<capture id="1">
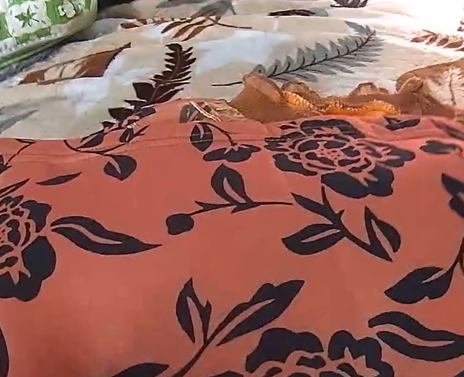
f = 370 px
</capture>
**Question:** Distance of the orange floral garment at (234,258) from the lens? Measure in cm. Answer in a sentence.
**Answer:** Seen from the camera, the orange floral garment at (234,258) lies at a depth of 13.1 cm.

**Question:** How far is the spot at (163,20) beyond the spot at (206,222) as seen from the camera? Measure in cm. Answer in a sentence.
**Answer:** The spot at (163,20) is more remote from the camera than the spot at (206,222) by 32.5 cm.

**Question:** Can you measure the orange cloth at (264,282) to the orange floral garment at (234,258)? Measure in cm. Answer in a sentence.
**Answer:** Going straight from the orange cloth at (264,282) to the orange floral garment at (234,258) covers 1.5 cm.

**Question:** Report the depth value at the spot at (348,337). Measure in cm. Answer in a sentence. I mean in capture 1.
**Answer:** The camera is separated from the spot at (348,337) by 10.5 cm.

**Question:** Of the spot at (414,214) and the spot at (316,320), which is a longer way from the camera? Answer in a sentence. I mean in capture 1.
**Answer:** For the spot at (414,214) versus the spot at (316,320), the deeper object is the spot at (414,214).

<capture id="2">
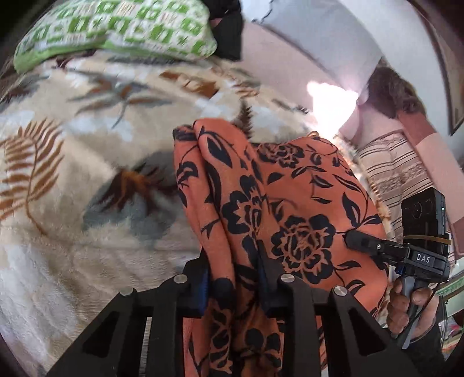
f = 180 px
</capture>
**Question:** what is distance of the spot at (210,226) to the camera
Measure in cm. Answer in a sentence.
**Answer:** The spot at (210,226) appears at a camera distance of 10.4 cm.

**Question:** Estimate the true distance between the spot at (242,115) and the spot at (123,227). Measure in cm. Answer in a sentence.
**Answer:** A straight line from the spot at (242,115) to the spot at (123,227) would be 28.4 cm long.

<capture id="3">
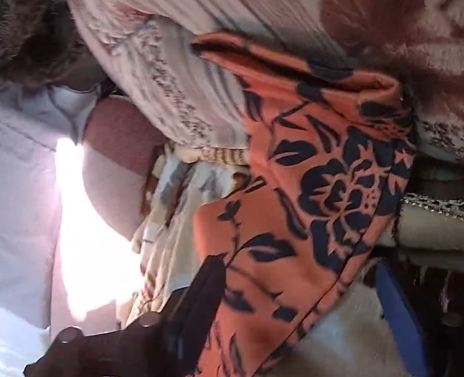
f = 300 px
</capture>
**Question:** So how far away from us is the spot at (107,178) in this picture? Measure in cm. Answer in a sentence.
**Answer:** From the lens, the spot at (107,178) is about 50.9 cm away.

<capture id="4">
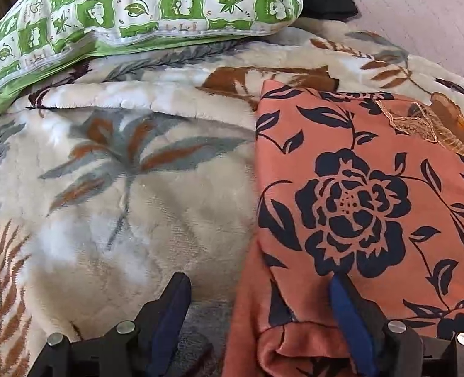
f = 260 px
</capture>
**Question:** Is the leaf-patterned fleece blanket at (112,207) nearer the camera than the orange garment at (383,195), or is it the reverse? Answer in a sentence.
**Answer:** The nearer to the camera, of the leaf-patterned fleece blanket at (112,207) and the orange garment at (383,195), is the orange garment.

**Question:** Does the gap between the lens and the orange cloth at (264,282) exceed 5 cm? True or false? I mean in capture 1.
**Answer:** true

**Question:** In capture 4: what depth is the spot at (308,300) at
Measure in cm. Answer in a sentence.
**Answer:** The spot at (308,300) has a depth from the camera of 9.7 cm.

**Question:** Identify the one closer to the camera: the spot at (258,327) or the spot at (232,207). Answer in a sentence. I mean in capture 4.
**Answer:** Of the spot at (258,327) and the spot at (232,207), the lower depth value goes to the spot at (258,327).

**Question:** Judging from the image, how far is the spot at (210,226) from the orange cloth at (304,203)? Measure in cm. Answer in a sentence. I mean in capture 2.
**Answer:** The spot at (210,226) and the orange cloth at (304,203) are 11.5 cm apart.

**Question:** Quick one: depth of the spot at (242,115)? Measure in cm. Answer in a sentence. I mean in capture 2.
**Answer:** The spot at (242,115) lies at roughly 31.6 cm from the camera.

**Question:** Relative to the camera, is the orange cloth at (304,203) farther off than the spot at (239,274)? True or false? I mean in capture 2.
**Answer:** true

